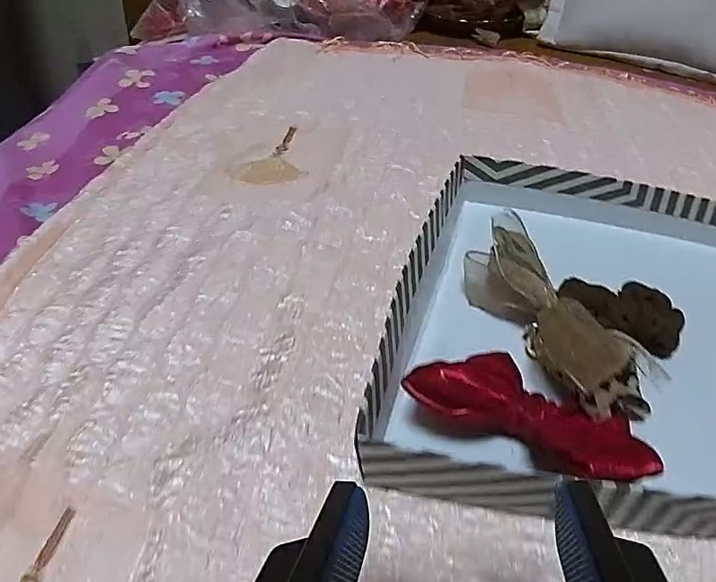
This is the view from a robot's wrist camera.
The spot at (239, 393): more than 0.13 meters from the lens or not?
Yes.
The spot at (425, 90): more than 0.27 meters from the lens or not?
Yes.
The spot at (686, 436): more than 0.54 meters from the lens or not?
No.
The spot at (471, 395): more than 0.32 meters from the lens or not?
No.
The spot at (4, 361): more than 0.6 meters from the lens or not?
No.
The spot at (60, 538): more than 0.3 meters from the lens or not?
No.
